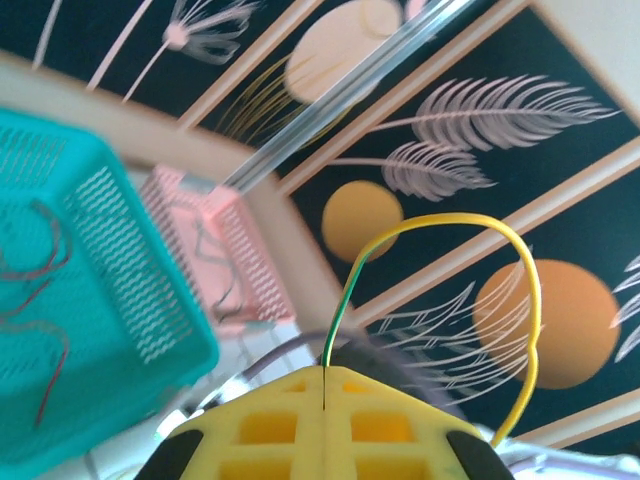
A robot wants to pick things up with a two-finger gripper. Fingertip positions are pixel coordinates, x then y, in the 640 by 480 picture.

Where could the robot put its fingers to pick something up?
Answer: [[276, 339], [288, 361]]

